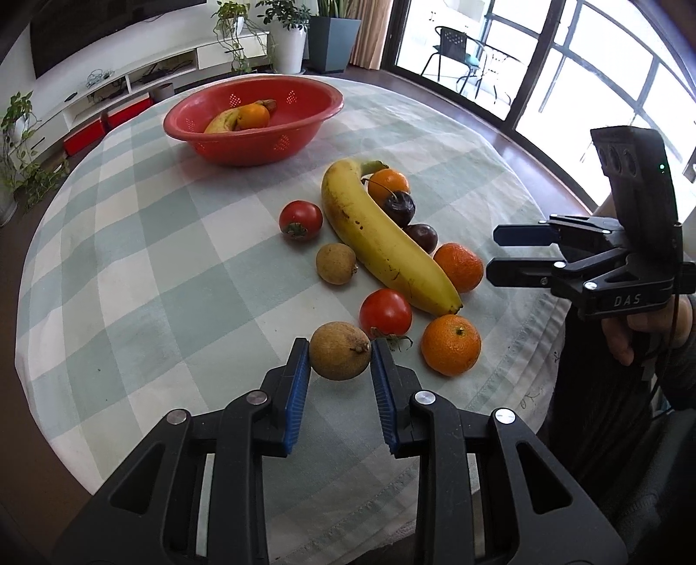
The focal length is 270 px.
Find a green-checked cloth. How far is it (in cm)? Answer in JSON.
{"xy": [163, 293], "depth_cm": 16.3}
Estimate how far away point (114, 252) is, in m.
0.171
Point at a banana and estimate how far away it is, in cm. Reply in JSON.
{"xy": [380, 244], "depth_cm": 17.2}
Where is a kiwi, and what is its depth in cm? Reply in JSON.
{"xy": [339, 348], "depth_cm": 10.7}
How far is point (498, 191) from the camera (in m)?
0.285
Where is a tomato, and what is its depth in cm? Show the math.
Location: (300, 220)
Opposite edges: (279, 220), (322, 220)
Size in pixels = 322 - 279 = 43 px
Physical size ~ 3.1 cm
Depth = focal length * physical size / size in pixels = 270 * 3.1 / 43 = 19.5 cm
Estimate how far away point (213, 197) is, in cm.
21.8
